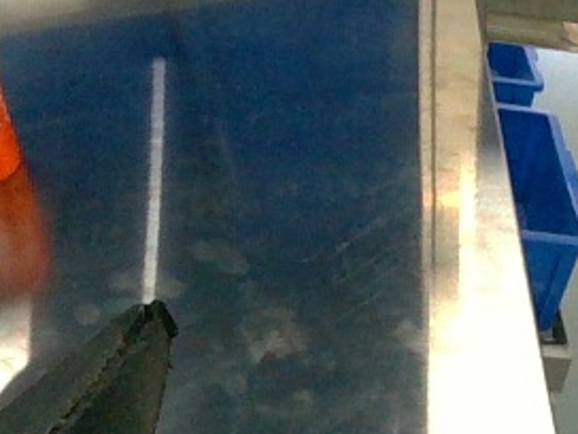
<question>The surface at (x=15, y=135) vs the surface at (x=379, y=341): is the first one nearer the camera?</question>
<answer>nope</answer>
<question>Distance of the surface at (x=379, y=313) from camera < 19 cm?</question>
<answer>nope</answer>
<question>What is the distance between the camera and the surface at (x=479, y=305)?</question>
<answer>41.2 cm</answer>
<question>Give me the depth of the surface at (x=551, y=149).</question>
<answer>128.1 cm</answer>
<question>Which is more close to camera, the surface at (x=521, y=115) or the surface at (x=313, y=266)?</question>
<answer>the surface at (x=313, y=266)</answer>
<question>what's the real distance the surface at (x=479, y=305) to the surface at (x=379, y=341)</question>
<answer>5.4 cm</answer>
